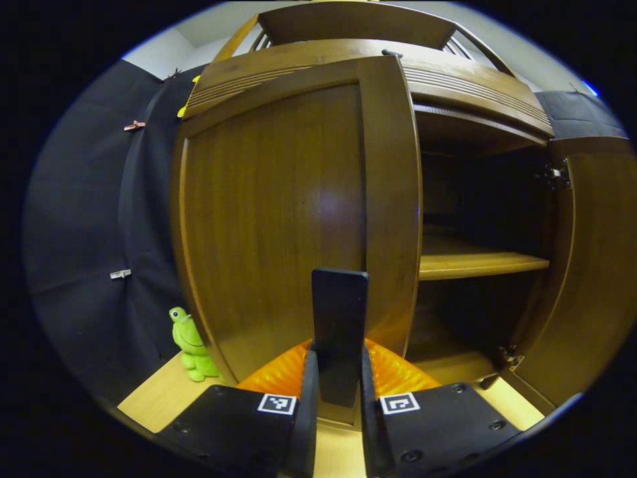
i need the depth for the spot at pixel column 357, row 281 About 10.4 centimetres
Let me know the depth of the spot at pixel column 286, row 328. About 17.6 centimetres
Out of the spot at pixel column 403, row 203 and the spot at pixel column 480, row 241, which is closer in? The spot at pixel column 403, row 203
Is the separation between the spot at pixel column 173, row 279 and the camera under 140 centimetres? Yep
How far back from the spot at pixel column 312, row 239 is the spot at pixel column 236, row 219 along the optical axis? About 2.9 centimetres
